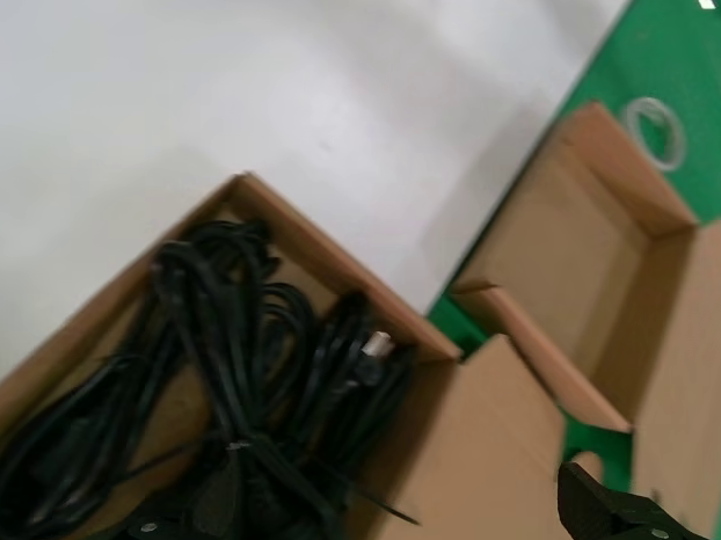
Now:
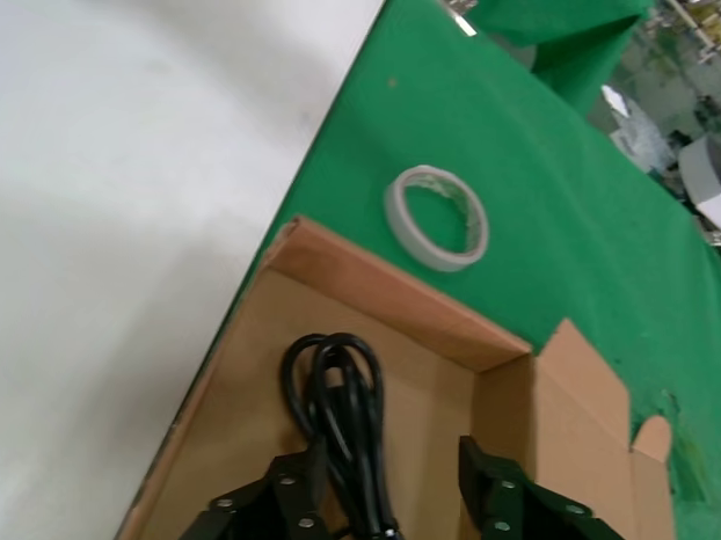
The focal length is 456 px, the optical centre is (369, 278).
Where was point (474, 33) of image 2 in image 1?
[712, 7]
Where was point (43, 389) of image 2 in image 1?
[466, 147]
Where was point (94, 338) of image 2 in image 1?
[484, 133]
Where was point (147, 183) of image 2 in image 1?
[510, 63]
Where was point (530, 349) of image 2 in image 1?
[697, 224]
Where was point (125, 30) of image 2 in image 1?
out of view
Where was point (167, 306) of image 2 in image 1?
[512, 130]
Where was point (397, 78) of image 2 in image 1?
[646, 33]
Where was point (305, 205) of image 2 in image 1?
[578, 102]
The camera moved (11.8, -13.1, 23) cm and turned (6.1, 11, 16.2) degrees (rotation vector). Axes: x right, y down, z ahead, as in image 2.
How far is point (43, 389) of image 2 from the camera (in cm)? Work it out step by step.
Same point in image 1: (466, 147)
Lens distortion: small
Corrected for the turn = (466, 147) rotated by (-6.1, -11, -16.2) degrees = (345, 190)
Disparity in x = 345 − 43 = 302 px
Pixels from centre = 345 − 369 = -24 px
Depth = (focal length × move right − pixels from centre × move ahead) ÷ disparity = (456 × 11.8 − (-24) × 23) ÷ 302 = (5380.8 − (-552)) ÷ 302 = 5932.8 ÷ 302 = 19.6 cm
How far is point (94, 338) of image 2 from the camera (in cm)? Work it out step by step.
Same point in image 1: (484, 133)
Lens distortion: small
Corrected for the turn = (484, 133) rotated by (-6.1, -11, -16.2) degrees = (357, 174)
Disparity in x = 357 − 94 = 263 px
Pixels from centre = 357 − 369 = -12 px
Depth = (focal length × move right − pixels from centre × move ahead) ÷ disparity = (456 × 11.8 − (-12) × 23) ÷ 263 = (5380.8 − (-276)) ÷ 263 = 5656.8 ÷ 263 = 21.5 cm
